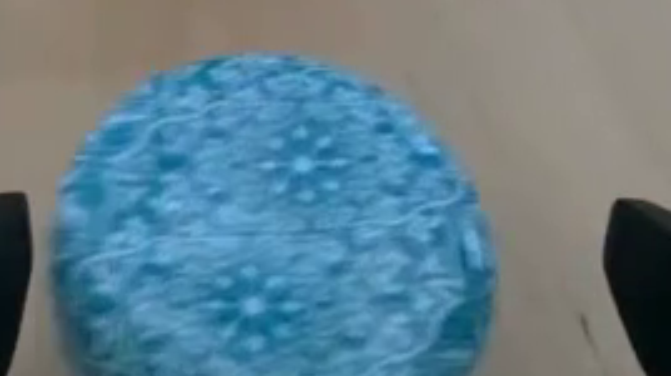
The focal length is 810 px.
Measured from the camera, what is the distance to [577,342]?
0.16 m

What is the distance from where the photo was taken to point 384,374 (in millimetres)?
102

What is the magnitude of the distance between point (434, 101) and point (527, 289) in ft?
0.14

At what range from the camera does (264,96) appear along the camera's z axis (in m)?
0.12

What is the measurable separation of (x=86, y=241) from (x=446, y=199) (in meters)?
0.05

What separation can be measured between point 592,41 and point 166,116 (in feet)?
0.39

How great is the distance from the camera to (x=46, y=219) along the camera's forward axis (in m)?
0.14

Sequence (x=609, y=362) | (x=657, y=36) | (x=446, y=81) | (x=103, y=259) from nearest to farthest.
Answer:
(x=103, y=259)
(x=609, y=362)
(x=446, y=81)
(x=657, y=36)

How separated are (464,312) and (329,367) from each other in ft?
0.06

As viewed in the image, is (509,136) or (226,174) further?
(509,136)

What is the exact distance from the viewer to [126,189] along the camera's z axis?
108mm

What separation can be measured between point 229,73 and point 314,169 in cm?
2.0

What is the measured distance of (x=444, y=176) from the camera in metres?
0.12

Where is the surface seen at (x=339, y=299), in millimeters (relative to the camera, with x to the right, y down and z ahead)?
(0, 14, 105)

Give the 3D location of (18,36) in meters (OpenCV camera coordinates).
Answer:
(-0.065, -0.031, 0.161)

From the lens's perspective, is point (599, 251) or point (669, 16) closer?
point (599, 251)

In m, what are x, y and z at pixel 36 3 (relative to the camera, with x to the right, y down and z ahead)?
(-0.064, -0.039, 0.166)

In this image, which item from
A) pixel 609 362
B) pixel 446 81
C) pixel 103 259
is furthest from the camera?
pixel 446 81

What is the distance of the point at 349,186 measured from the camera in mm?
114

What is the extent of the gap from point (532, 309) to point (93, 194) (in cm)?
9.0

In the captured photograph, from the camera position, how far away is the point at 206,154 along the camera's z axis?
0.11 m

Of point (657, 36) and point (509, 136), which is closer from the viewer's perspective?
point (509, 136)

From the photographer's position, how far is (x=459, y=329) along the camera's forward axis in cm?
10.8
